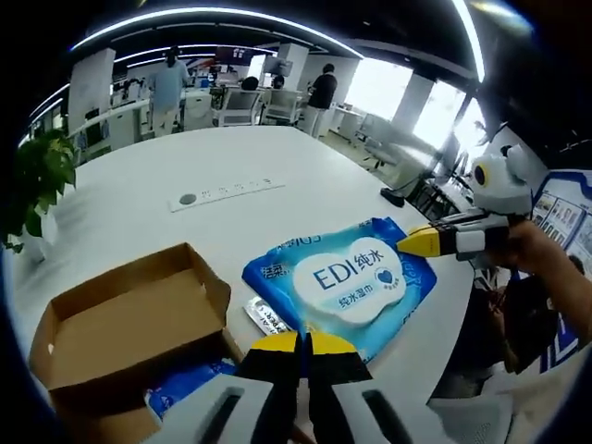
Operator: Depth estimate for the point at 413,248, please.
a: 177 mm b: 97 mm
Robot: a: 177 mm
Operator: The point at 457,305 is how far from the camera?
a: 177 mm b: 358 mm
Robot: b: 358 mm
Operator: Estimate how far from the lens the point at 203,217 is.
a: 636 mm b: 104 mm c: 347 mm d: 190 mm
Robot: c: 347 mm
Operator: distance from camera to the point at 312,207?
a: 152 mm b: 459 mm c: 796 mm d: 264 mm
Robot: b: 459 mm
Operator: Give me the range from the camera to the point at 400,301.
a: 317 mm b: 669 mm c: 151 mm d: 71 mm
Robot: c: 151 mm
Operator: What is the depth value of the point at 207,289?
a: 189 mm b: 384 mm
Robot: a: 189 mm
